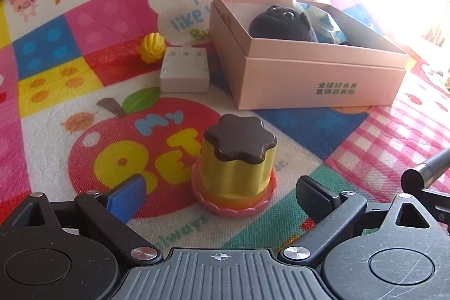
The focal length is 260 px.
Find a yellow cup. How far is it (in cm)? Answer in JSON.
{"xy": [236, 174], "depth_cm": 13.6}
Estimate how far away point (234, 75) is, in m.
0.24
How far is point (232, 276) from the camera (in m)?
0.05
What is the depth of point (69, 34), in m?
0.32
